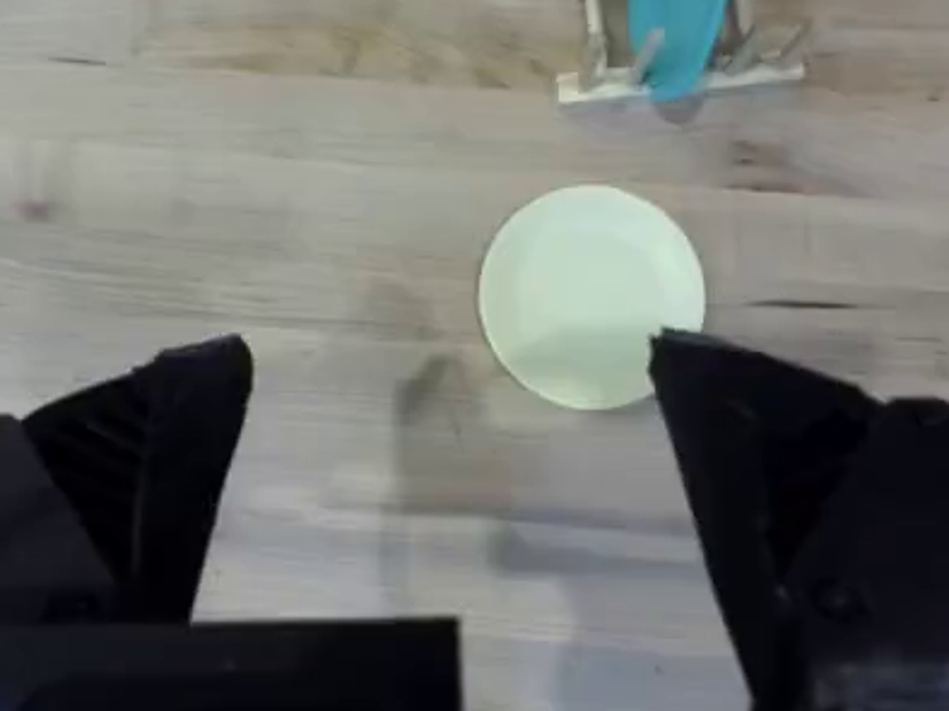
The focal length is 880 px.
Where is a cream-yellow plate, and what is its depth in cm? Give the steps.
Location: (591, 266)
Edge pixels: (521, 380), (654, 208)
Size in pixels = sqrt((654 - 521)**2 + (380 - 208)**2) = 217 px
Actual size ~ 11.1 cm
Distance = focal length * actual size / size in pixels = 880 * 11.1 / 217 = 45.0 cm
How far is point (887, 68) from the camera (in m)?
0.466
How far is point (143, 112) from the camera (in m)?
0.475
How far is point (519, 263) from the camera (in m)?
0.454
